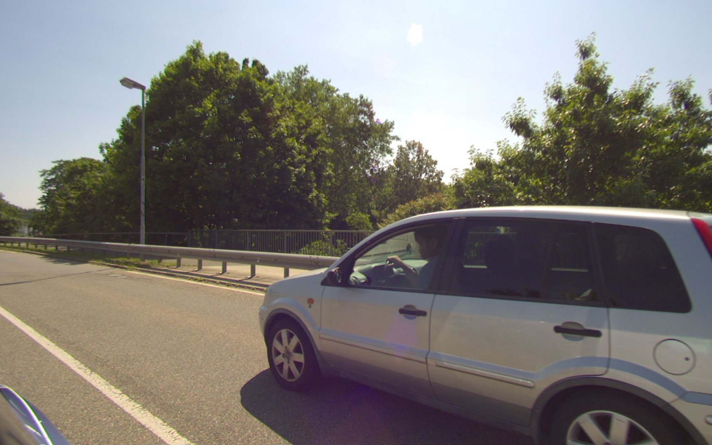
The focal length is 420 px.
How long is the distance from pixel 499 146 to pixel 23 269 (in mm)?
16957

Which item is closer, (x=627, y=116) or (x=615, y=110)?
(x=627, y=116)

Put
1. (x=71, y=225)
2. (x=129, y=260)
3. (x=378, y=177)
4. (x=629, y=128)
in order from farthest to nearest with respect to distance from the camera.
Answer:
(x=378, y=177) → (x=71, y=225) → (x=129, y=260) → (x=629, y=128)

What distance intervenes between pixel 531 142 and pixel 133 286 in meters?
11.6

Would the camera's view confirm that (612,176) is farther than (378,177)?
No

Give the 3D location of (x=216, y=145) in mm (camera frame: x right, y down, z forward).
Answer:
(-7065, -3821, 21235)

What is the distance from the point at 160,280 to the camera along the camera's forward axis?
35.5 feet

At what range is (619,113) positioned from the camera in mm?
11800

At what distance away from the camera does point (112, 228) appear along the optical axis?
95.1ft

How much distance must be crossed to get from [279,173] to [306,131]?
580 centimetres

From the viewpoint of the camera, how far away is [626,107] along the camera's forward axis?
1154 cm

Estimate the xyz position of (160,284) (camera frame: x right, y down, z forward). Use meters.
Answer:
(-4.66, 1.44, 10.07)

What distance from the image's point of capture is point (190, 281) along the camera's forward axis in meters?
10.5

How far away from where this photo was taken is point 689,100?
12410mm

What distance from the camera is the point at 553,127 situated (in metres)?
12.5

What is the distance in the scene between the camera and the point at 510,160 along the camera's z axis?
14.2 m

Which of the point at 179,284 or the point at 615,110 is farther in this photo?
the point at 615,110

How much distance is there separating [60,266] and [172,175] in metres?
7.16

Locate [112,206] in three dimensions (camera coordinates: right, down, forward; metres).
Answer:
(-16.97, -1.08, 29.39)

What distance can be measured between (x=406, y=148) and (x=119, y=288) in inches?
1775

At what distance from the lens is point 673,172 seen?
412 inches

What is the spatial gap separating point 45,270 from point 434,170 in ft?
140

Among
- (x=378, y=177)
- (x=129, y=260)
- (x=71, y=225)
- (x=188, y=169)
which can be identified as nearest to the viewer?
(x=129, y=260)
